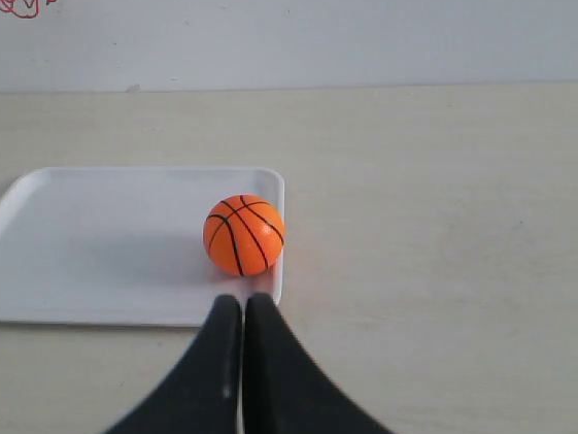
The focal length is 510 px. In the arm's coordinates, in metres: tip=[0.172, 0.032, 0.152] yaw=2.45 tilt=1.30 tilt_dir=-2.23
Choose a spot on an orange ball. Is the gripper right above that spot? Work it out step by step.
Orange ball: pixel (243, 236)
Where the gripper would land: below the image
Offset right in the image ≈ -0.012 m
Offset up in the image ≈ 0.186 m
Image right, in the arm's axes = (cos(yaw), sin(yaw)) = (cos(2.45), sin(2.45)) = (-0.770, 0.638)
Image up, in the arm's axes = (-sin(yaw), cos(yaw)) = (-0.638, -0.770)
Move = offset right × image right + offset up × image up = -0.012 × (-0.770, 0.638) + 0.186 × (-0.638, -0.770) = (-0.109, -0.151) m
New position = tip + move = (0.172, 0.032) + (-0.109, -0.151) = (0.063, -0.119) m
Length of the move = √((-0.109)² + (-0.151)²) = 0.186 m
Lined up (within 0.02 m)? 0.186 ≥ 0.02, so no
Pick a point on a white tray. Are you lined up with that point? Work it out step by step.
White tray: pixel (74, 238)
Where the gripper would land: below the image
Offset right in the image ≈ -0.161 m
Offset up in the image ≈ 0.255 m
Image right, in the arm's axes = (cos(yaw), sin(yaw)) = (cos(2.45), sin(2.45)) = (-0.770, 0.638)
Image up, in the arm's axes = (-sin(yaw), cos(yaw)) = (-0.638, -0.770)
Move = offset right × image right + offset up × image up = -0.161 × (-0.770, 0.638) + 0.255 × (-0.638, -0.770) = (-0.039, -0.299) m
New position = tip + move = (0.172, 0.032) + (-0.039, -0.299) = (0.133, -0.267) m
Length of the move = √((-0.039)² + (-0.299)²) = 0.302 m
Lined up (within 0.02 m)? 0.302 ≥ 0.02, so no
